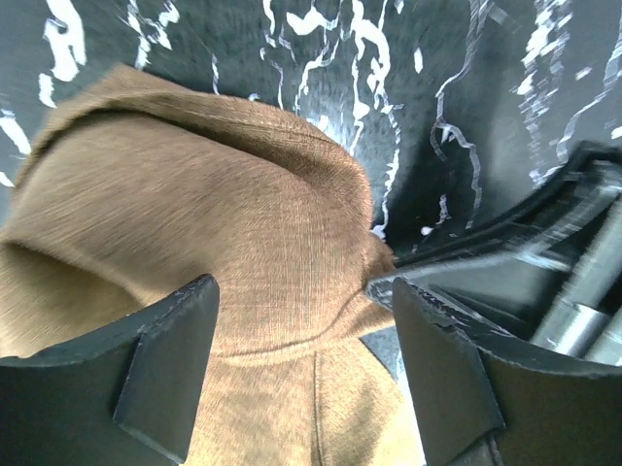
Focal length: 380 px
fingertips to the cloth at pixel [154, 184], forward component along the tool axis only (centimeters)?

2.9 cm

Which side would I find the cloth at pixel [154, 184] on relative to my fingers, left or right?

left

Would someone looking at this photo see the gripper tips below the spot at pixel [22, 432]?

no

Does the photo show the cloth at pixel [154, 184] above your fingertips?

yes

